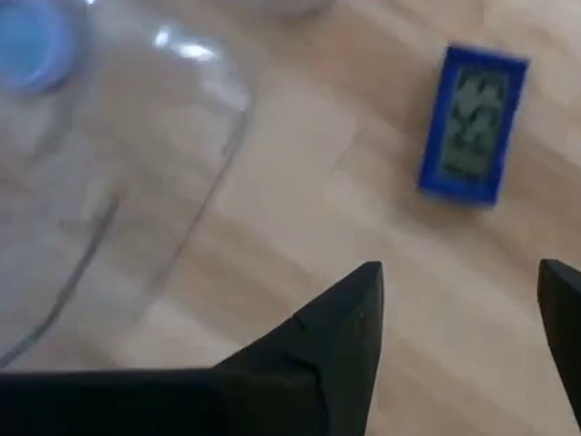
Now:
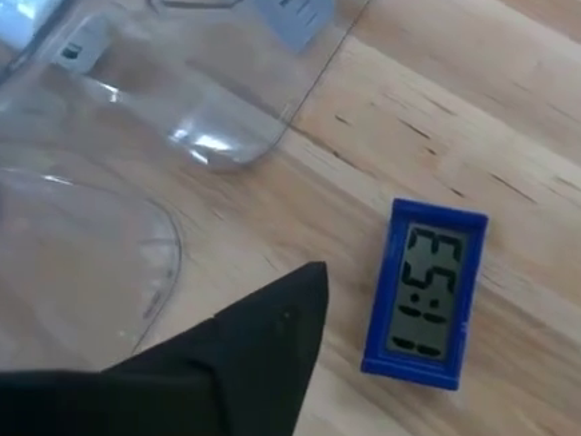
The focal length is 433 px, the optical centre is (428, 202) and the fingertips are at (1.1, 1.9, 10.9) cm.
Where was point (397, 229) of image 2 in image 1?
[448, 73]
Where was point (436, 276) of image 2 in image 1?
[481, 114]
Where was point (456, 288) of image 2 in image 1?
[497, 123]
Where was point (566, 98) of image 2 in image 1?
out of view
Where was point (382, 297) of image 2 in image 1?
[435, 131]
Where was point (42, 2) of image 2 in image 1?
out of view
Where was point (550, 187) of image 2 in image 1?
out of view
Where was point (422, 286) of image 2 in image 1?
[468, 122]
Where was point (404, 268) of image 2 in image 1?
[453, 106]
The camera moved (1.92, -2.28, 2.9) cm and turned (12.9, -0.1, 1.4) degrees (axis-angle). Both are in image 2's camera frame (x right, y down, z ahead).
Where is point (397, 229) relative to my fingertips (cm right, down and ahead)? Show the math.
Same point in image 1: (448, 73)
Lens distortion: small
Without the rotation = (448, 73) rotated by (-12.9, 0.1, -1.4) degrees = (446, 174)
Shift in y = 174 - 229 = -55 px
Pixels from centre = 174 - 202 = -28 px
Depth = (focal length * move down - pixels from centre * move ahead) / shift = (433 * (-2.28) - (-28) * 2.9) / (-55) = (-987.24 - (-81.2)) / (-55) = -906.04 / (-55) = 16.5 cm
Right of the camera = (x - centre x) * depth / focal length = (397 - 428) * 16.5 / 433 = -1.2 cm
Down from the camera = (y - centre y) * depth / focal length = (229 - 202) * 16.5 / 433 = 1.0 cm
Offset = (right, down, depth) - fingertips = (-1.2, 1.0, 16.5) - (1.1, 1.9, 10.9) = (-2.3, -0.9, 5.6) cm
Between the fingers? no
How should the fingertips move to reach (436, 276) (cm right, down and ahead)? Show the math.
Same point in image 1: (481, 114)
Lens distortion: small
Without the rotation = (481, 114) rotated by (-12.9, 0.1, -1.4) degrees = (480, 211)
Shift in y = 211 - 276 = -65 px
Pixels from centre = 211 - 202 = 9 px
Depth = (focal length * move down - pixels from centre * move ahead) / shift = (433 * (-2.28) - 9 * 2.9) / (-65) = (-987.24 - 26.1) / (-65) = -1013.34 / (-65) = 15.6 cm
Right of the camera = (x - centre x) * depth / focal length = (436 - 428) * 15.6 / 433 = 0.3 cm
Down from the camera = (y - centre y) * depth / focal length = (276 - 202) * 15.6 / 433 = 2.7 cm
Offset = (right, down, depth) - fingertips = (0.3, 2.7, 15.6) - (1.1, 1.9, 10.9) = (-0.8, 0.8, 4.7) cm
Between the fingers? no
